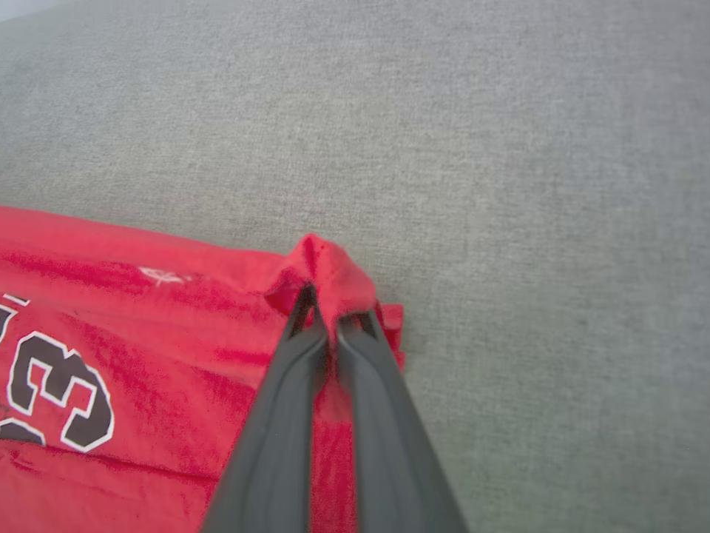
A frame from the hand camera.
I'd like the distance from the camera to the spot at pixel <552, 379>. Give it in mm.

About 143mm from the camera.

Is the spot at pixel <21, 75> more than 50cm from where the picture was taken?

No

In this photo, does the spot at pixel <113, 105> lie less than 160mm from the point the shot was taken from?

No

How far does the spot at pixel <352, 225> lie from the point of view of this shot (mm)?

Somewhere near 173mm.

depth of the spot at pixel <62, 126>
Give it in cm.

The spot at pixel <62, 126> sits about 24.2cm away.

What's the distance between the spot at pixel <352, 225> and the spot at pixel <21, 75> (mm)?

Roughly 350mm.

